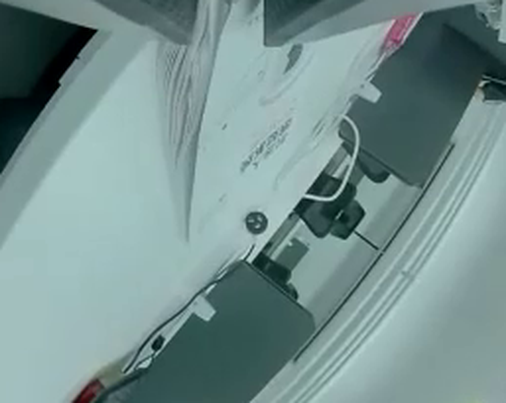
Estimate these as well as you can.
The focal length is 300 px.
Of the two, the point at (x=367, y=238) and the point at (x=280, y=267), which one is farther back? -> The point at (x=367, y=238)
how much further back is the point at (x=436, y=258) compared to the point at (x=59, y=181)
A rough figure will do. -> 3.0 m
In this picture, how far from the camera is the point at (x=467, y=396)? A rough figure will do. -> 2.4 m
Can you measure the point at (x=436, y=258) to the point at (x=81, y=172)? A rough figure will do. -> 3.7 m
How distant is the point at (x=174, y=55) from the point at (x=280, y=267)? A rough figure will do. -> 3.0 m
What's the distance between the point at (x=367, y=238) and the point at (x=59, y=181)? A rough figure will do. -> 4.0 m
